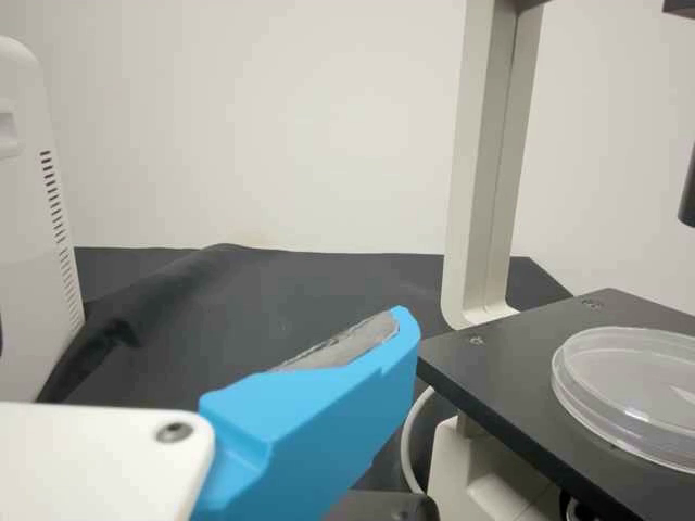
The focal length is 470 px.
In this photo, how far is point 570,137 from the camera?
0.94 metres

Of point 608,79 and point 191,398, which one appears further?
point 608,79

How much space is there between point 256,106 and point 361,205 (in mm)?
307

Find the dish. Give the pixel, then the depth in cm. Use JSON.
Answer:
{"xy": [634, 391], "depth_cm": 22.1}

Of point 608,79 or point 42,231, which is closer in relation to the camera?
point 42,231

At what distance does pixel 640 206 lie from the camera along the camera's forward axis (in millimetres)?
969

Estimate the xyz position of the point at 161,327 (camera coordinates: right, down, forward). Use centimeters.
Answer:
(-27.0, 9.8, 68.6)

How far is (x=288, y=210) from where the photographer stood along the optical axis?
107.6 centimetres

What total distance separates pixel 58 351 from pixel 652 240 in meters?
1.07

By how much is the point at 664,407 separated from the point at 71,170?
1189mm

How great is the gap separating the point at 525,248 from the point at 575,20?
44.2 cm

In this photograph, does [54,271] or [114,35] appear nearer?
[54,271]

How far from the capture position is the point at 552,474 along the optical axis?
0.601 ft

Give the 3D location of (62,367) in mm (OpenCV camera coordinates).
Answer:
(-319, 121, 534)

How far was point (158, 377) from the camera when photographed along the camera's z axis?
56.6cm

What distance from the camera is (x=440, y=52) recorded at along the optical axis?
95.4 cm

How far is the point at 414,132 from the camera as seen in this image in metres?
1.00

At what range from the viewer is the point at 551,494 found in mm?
267
